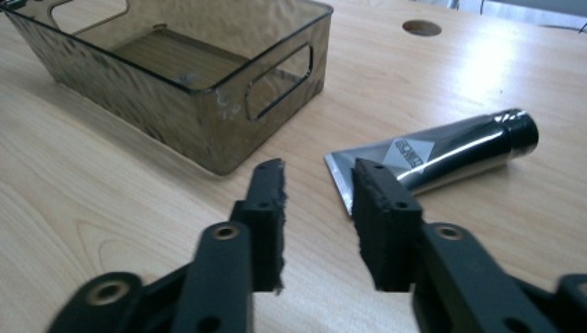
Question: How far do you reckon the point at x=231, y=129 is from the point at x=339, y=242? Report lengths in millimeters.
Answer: 103 mm.

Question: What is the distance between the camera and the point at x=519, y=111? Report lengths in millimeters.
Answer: 216 mm.

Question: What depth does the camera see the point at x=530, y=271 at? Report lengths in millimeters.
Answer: 180 mm.

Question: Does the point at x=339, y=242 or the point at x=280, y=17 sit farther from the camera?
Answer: The point at x=280, y=17.

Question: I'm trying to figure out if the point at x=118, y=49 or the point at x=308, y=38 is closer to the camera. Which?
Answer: The point at x=308, y=38.

